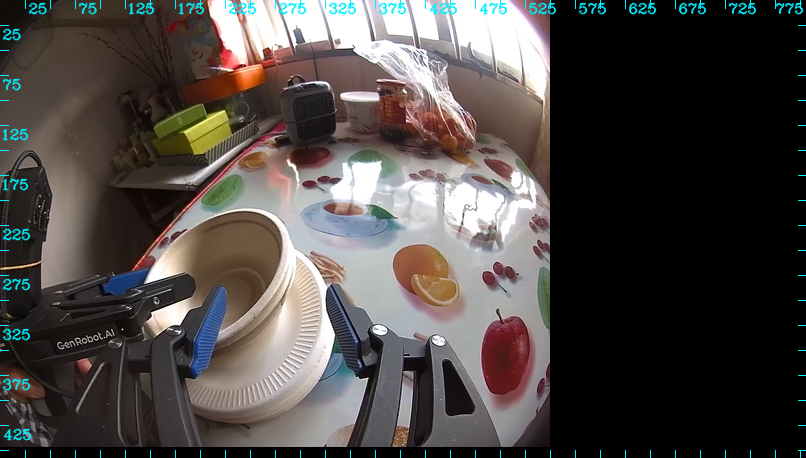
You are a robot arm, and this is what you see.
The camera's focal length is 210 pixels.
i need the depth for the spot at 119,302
Its depth is about 9.0 cm.
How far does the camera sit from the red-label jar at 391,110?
Looks like 32.1 cm.
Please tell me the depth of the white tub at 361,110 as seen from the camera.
38.3 cm.
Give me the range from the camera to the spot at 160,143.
About 56.8 cm.
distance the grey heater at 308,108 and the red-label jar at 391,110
My estimate is 17.0 cm.
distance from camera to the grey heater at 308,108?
The depth is 36.1 cm.
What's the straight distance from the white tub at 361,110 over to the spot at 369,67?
roughly 26.6 cm
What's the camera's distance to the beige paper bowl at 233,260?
It's about 18.9 cm away.
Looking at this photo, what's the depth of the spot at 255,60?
59.1 cm from the camera.
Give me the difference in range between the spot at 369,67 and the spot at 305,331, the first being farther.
31.2 cm more distance.
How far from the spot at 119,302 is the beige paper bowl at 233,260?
Close to 11.1 cm.
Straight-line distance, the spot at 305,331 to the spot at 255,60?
approx 85.1 cm
